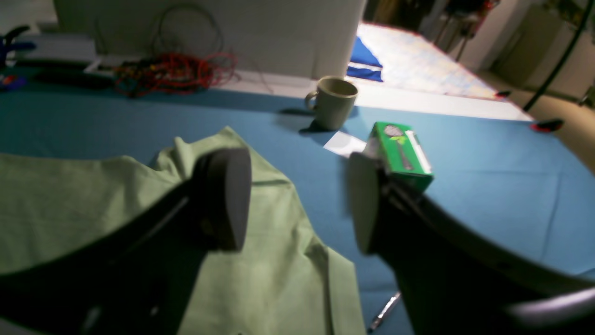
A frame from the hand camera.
| the spot at pixel <187, 152> observed depth | 381 mm |
| the spot at pixel <200, 306> observed depth | 263 mm |
| the spot at pixel <117, 131> observed depth | 403 mm |
